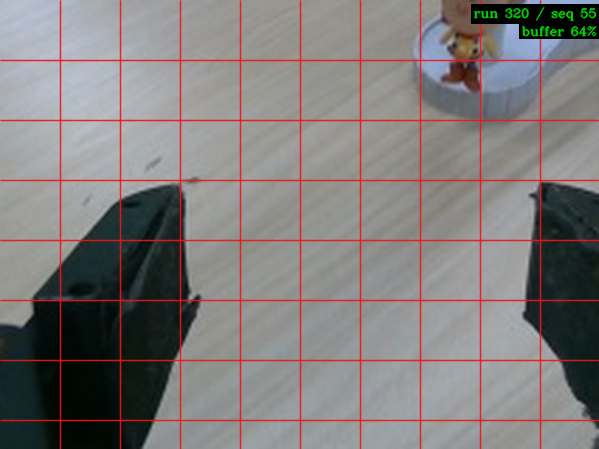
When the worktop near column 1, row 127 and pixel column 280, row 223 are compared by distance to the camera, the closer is pixel column 280, row 223.
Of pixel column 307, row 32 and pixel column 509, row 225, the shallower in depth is pixel column 509, row 225.
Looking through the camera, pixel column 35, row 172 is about 29 centimetres away.
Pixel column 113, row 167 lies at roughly 28 centimetres from the camera.
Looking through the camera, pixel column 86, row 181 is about 28 centimetres away.
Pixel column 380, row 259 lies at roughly 24 centimetres from the camera.
